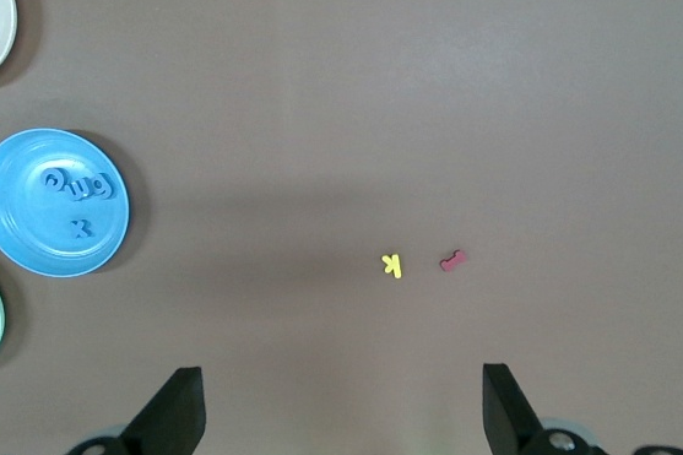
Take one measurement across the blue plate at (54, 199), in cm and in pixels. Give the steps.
Real size ≈ 19.7 cm
Edge pixels: (53, 129), (53, 276)
Size in pixels = 276 − 129 = 147 px
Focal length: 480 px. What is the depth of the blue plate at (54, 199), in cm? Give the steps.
Depth = focal length × real size / size in pixels = 480 × 19.7 / 147 = 64.3 cm
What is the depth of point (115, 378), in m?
0.686
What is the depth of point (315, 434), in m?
0.695
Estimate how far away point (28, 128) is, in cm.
62.4
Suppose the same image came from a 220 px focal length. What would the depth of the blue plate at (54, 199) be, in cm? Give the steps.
Depth = focal length × real size / size in pixels = 220 × 19.7 / 147 = 29.5 cm
